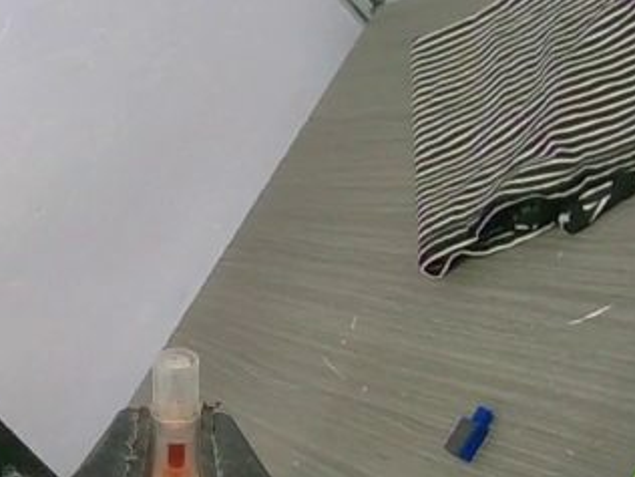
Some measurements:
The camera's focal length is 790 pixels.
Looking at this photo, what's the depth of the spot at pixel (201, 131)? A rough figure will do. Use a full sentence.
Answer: Along the camera's viewing axis, the spot at pixel (201, 131) is 86 cm out.
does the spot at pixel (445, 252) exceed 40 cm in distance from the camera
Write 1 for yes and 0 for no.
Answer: 1
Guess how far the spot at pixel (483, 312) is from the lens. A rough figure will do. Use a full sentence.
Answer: The spot at pixel (483, 312) sits 54 cm from the camera.
